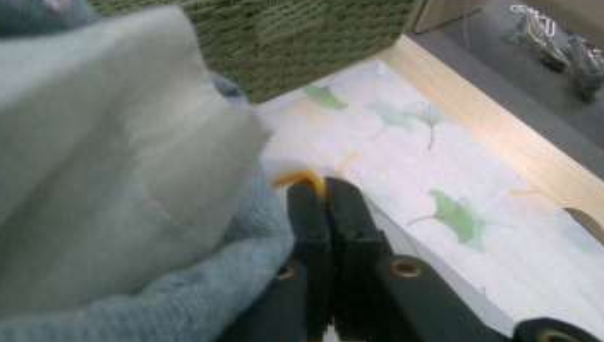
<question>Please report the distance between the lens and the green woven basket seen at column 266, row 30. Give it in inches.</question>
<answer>It's 12 in away.</answer>
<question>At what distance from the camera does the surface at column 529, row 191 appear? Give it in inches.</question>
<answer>Depth: 15 in.</answer>
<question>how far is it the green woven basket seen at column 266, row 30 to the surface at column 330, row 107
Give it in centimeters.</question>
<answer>Somewhere around 11 cm.</answer>
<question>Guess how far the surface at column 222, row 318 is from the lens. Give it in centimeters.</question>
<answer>Looks like 6 cm.</answer>
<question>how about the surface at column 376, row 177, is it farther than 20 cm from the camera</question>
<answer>yes</answer>
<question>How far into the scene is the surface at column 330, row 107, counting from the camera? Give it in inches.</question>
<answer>Somewhere near 15 in.</answer>
